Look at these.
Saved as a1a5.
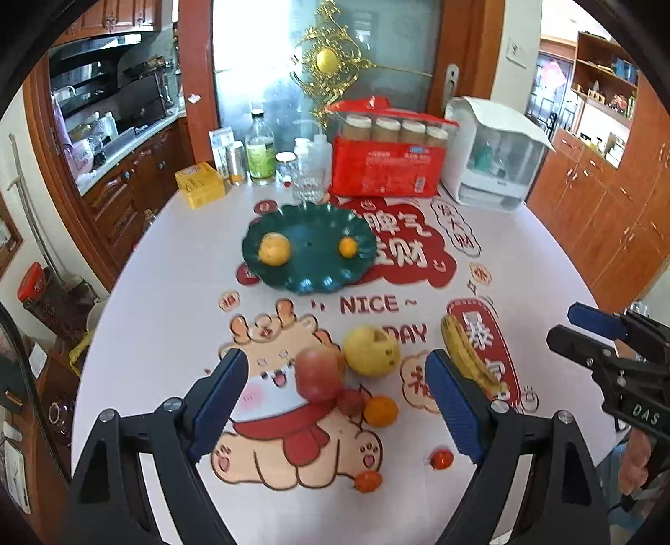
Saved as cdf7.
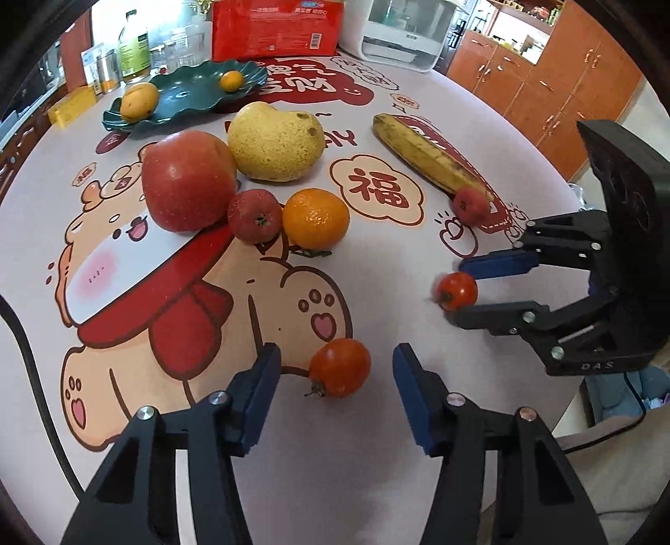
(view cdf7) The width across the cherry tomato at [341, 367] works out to 2.8 centimeters.
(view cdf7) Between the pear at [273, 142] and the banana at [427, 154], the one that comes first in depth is the pear.
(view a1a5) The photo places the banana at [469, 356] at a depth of 30.4 centimeters.
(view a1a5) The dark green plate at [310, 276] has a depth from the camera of 41.6 centimeters.
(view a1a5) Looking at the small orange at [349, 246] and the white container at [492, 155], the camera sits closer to the small orange.
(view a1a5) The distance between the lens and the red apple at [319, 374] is 26.2 centimeters.
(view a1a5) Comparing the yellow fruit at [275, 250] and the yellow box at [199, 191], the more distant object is the yellow box.
